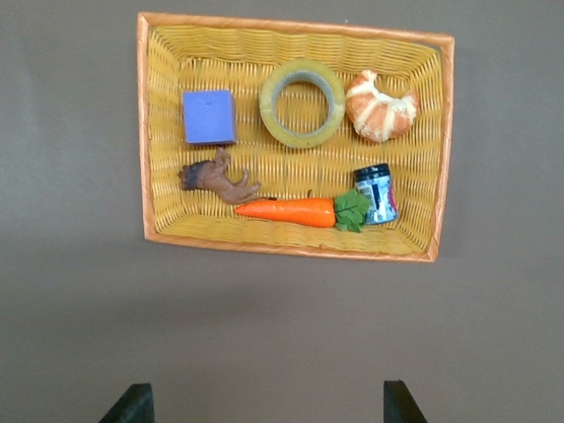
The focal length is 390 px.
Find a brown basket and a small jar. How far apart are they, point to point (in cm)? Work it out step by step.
Brown basket: at (188, 53), depth: about 52.5 cm
Small jar: at (372, 180), depth: about 52.4 cm
Gap across the image: about 30.1 cm
Depth gap = 52.5 - 52.4 = 0.1 cm
Straight-line distance = sqrt(gap across the image^2 + depth gap^2) = sqrt(30.1^2 + 0.1^2) = 30.1 cm
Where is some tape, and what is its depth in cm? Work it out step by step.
Position in the image: (303, 70)
Edge pixels: (302, 58), (302, 147)
Span in the image = 147 - 58 = 89 px
Actual span: about 11.8 cm
Distance from the camera = focal length * actual span / span in the image = 390 * 11.8 / 89 = 51.7 cm
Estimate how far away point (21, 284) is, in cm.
59.2
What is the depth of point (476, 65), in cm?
54.5
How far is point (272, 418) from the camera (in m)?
0.622
